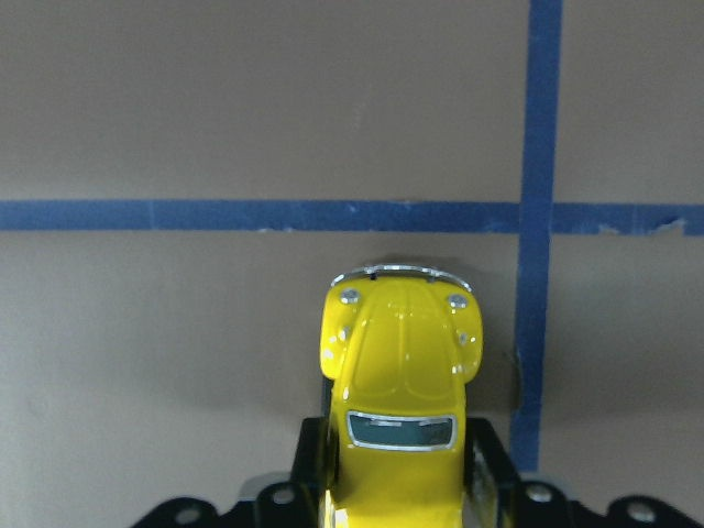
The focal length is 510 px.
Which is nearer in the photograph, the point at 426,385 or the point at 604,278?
the point at 426,385

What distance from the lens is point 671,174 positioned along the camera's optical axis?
0.160m

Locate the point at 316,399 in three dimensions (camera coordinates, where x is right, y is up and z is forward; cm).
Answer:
(-1.3, -4.5, 17.1)

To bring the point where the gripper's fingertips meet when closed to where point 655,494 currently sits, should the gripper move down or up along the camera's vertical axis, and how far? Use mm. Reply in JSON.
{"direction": "down", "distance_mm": 21}

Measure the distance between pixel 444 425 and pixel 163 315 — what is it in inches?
3.81

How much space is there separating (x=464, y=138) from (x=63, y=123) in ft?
0.414

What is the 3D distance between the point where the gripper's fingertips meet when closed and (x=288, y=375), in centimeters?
4.2

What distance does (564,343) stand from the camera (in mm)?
168

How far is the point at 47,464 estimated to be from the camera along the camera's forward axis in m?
0.176

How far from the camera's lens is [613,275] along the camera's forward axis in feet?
0.539

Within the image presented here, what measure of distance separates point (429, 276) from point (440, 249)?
0.039ft

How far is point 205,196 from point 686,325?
0.530ft

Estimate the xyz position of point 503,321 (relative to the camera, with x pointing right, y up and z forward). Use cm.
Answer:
(4.8, -1.8, 16.7)

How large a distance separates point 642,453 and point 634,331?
43 mm

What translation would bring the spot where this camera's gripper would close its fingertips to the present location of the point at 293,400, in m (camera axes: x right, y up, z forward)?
(-0.033, 0.012, 0.012)

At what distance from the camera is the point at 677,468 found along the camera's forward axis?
0.173m

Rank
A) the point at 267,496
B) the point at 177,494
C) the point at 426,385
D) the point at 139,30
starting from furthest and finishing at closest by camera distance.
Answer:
1. the point at 177,494
2. the point at 139,30
3. the point at 426,385
4. the point at 267,496

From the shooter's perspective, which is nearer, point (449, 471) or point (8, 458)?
point (449, 471)

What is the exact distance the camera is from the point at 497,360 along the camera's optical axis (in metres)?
0.169

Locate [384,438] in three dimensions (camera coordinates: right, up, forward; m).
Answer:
(0.008, -0.045, 0.132)

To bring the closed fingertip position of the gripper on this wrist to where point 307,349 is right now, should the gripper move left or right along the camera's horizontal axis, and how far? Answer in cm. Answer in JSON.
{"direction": "left", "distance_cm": 2.8}

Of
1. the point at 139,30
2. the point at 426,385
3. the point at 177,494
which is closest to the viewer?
the point at 426,385

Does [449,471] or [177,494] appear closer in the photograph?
[449,471]

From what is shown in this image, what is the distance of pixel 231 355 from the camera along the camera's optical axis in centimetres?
17.0

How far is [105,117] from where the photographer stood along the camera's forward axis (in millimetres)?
160

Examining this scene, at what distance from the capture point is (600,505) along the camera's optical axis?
10.5 cm
